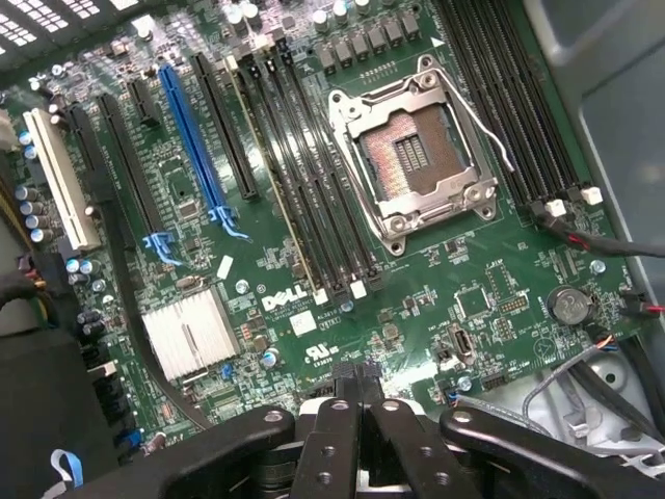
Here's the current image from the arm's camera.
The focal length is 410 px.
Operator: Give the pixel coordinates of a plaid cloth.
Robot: no plaid cloth visible
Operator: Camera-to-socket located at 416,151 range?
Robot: approx. 0.237 m
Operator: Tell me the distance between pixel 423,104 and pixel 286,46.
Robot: approx. 0.085 m
